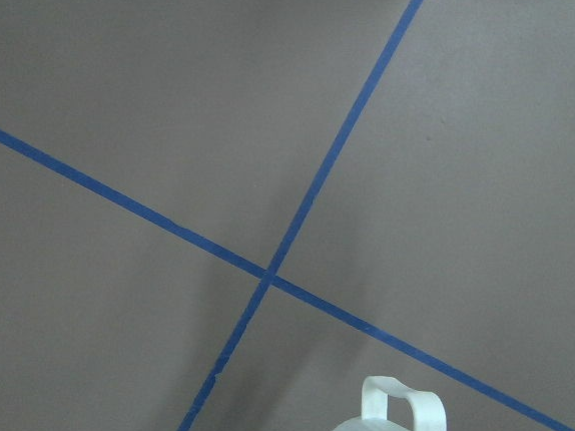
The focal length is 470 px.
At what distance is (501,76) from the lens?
1.468 feet

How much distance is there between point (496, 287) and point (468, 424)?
139mm

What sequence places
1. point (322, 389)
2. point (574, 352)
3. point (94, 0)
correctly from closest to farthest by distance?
1. point (94, 0)
2. point (322, 389)
3. point (574, 352)

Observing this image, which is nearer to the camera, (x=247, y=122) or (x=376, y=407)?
(x=376, y=407)

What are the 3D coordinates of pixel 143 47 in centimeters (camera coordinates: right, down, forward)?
(-12.5, -14.6, 40.2)

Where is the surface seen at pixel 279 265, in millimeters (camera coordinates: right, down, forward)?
(-7, 46, 429)

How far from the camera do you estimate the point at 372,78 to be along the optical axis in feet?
1.414

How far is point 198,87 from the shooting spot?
0.410m

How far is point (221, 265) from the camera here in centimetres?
42.2

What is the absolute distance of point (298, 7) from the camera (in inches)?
16.45

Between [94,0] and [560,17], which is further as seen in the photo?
[560,17]

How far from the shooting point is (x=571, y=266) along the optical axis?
0.470m

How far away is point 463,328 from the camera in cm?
45.8

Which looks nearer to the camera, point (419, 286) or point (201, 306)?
point (201, 306)

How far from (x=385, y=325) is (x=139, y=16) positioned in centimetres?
35.7

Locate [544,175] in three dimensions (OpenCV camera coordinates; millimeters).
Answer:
(251, -39, 460)

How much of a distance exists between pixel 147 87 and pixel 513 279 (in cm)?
39.0

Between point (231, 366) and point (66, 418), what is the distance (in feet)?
0.500

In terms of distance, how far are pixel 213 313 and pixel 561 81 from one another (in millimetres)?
400

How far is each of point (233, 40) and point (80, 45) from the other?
13.1 cm

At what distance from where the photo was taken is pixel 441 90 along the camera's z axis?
0.440 metres

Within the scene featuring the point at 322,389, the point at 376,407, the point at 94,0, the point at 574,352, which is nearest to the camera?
the point at 376,407

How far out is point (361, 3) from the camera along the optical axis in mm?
425
